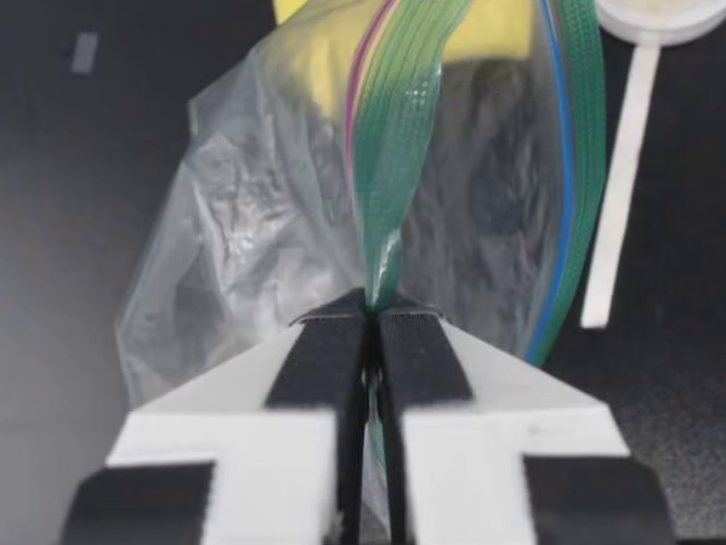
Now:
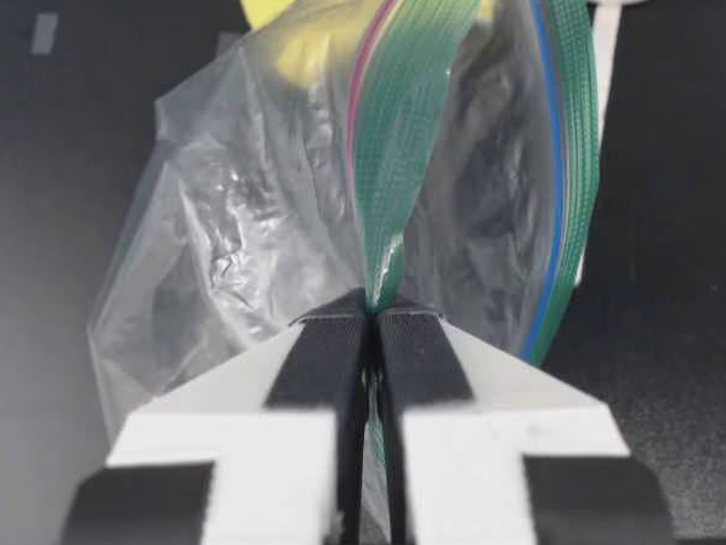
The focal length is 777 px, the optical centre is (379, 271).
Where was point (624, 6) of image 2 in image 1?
[663, 47]
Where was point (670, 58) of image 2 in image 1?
[708, 100]
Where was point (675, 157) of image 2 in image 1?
[709, 200]
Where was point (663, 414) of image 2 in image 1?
[686, 458]
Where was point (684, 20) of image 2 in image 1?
[723, 60]
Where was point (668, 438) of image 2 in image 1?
[690, 483]
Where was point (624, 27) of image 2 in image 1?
[662, 66]
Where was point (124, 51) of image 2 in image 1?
[162, 72]
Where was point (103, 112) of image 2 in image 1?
[141, 133]
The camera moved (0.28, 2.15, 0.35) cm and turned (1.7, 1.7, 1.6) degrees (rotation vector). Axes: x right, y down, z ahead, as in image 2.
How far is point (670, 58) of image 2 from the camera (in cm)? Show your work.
Match in image 1: (708, 100)
Lens distortion: small
With the camera's turn undone = (708, 100) rotated by (-1.7, -1.7, -1.6) degrees = (675, 117)
Parallax in y = 117 - 58 = 59 px
Pixels from centre = 117 - 271 = -154 px
Depth = (focal length * move down - pixels from centre * move ahead) / parallax = (777 * 2.15 - (-154) * 0.35) / 59 = (1670.55 - (-53.9)) / 59 = 1724.45 / 59 = 29.2 cm
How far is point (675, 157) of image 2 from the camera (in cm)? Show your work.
Match in image 1: (709, 200)
Lens distortion: small
With the camera's turn undone = (709, 200) rotated by (-1.7, -1.7, -1.6) degrees = (680, 215)
Parallax in y = 215 - 157 = 58 px
Pixels from centre = 215 - 271 = -56 px
Depth = (focal length * move down - pixels from centre * move ahead) / parallax = (777 * 2.15 - (-56) * 0.35) / 58 = (1670.55 - (-19.6)) / 58 = 1690.15 / 58 = 29.1 cm
